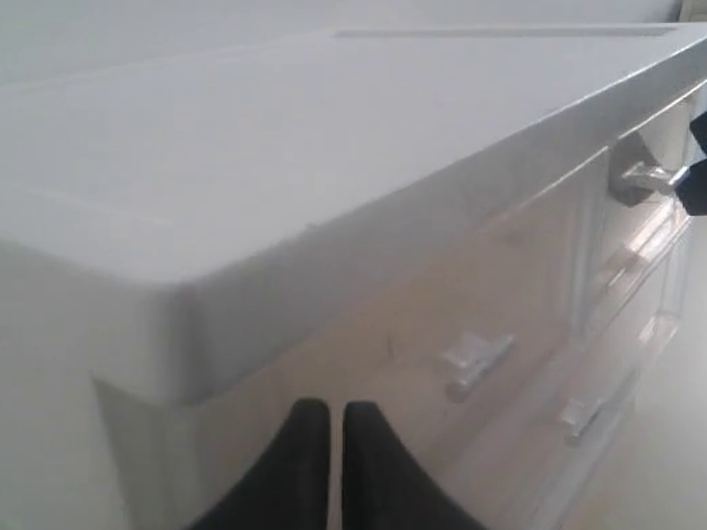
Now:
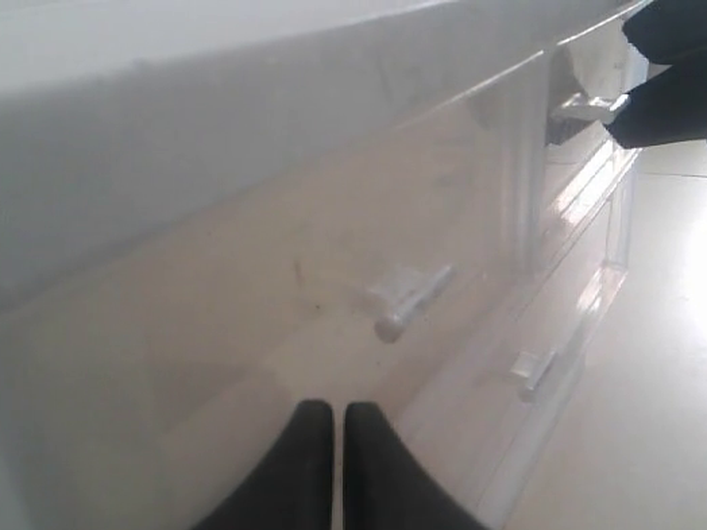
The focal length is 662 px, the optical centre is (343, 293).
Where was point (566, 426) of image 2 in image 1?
[614, 468]
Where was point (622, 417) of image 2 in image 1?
[671, 463]
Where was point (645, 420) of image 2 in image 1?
[693, 468]
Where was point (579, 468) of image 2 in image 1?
[624, 510]
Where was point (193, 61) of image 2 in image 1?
[340, 218]
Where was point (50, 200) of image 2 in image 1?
[253, 321]
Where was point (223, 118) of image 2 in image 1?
[354, 252]
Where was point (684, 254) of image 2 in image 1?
out of view
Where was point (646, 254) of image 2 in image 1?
out of view
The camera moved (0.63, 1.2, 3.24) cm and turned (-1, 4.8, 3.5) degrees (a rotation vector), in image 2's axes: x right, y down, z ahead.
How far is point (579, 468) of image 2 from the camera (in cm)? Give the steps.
In image 1: (624, 510)
Lens distortion: small
With the camera's turn undone = (624, 510) rotated by (1, -4.8, -3.5) degrees = (571, 475)
Disparity in x = 571 - 579 = -8 px, too small to triangulate
Depth by eye ~ 36.9 cm
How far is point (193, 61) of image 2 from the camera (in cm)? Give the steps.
In image 1: (340, 218)
Lens distortion: small
With the camera's turn undone = (340, 218) rotated by (1, -4.8, -3.5) degrees = (279, 208)
Disparity in y = 208 - 61 = 147 px
Pixels from centre = 208 - 293 = -85 px
Depth = (focal length * move down - pixels from centre * move ahead) / disparity = (662 * 1.2 - (-85) * 3.24) / 147 = (794.4 - (-275.4)) / 147 = 1069.8 / 147 = 7.3 cm
